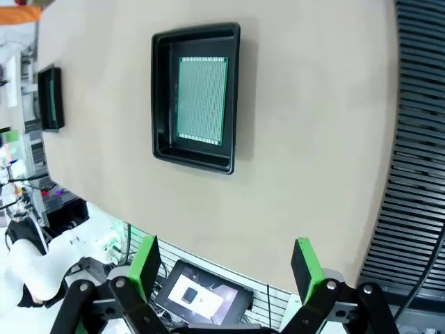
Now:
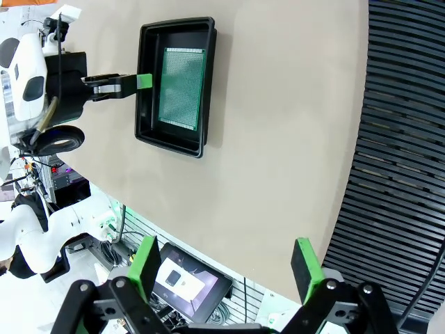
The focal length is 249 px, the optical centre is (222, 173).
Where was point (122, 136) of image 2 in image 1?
[131, 154]
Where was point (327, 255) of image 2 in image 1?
[369, 254]
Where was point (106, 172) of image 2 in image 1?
[112, 193]
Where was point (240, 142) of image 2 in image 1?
[272, 153]
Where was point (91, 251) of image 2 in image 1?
[90, 273]
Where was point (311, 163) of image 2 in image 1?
[348, 168]
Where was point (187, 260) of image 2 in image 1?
[202, 276]
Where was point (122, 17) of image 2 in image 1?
[123, 26]
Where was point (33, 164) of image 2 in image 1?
[23, 189]
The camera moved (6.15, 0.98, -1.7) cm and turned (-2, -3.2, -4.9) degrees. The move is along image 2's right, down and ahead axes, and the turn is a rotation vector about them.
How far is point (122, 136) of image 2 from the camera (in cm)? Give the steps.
Match in image 1: (131, 154)
Lens distortion: too large to triangulate
Depth by eye: about 48.6 cm
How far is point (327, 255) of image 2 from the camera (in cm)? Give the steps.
Match in image 1: (369, 254)
Lens distortion: too large to triangulate
Depth by eye: about 27.1 cm
